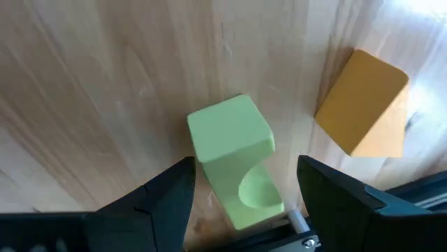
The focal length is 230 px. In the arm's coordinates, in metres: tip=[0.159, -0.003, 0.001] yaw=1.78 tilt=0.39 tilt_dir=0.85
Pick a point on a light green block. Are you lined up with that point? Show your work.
Light green block: at (232, 142)
Going straight down, the gripper lands at: (242, 147)
Gap right in the image ~ -0.012 m
Gap up in the image ~ 0.027 m
Image right, in the arm's axes = (cos(yaw), sin(yaw)) = (cos(1.78), sin(1.78)) = (-0.208, 0.978)
Image up, in the arm's axes = (-sin(yaw), cos(yaw)) = (-0.978, -0.208)
Move = gap right * image right + gap up * image up = -0.012 * (-0.208, 0.978) + 0.027 * (-0.978, -0.208) = (-0.024, -0.017) m
New position = tip + move = (0.159, -0.003) + (-0.024, -0.017) = (0.135, -0.020) m
Distance to move = sqrt((-0.024)**2 + (-0.017)**2) = 0.029 m
Lined up (within 0.02 m)? 0.029 >= 0.02, so no
